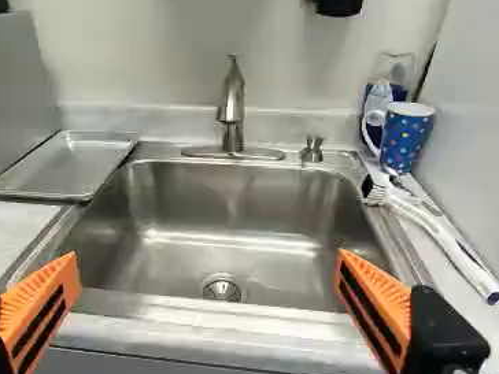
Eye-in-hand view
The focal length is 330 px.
To look directly at the shallow metal tray at (74,162), should a person sharing the camera's viewpoint turn right or left?
left
Suppose the image were accidentally flipped horizontally. Would the faucet then show up to the left or right of the blue dotted cup?
right
From the camera's view, can you rule out the blue dotted cup being to the left of the faucet?
yes
Measured horizontally, which side edge of the photo is a longer distance from the shallow metal tray at (74,162): left or right?
right
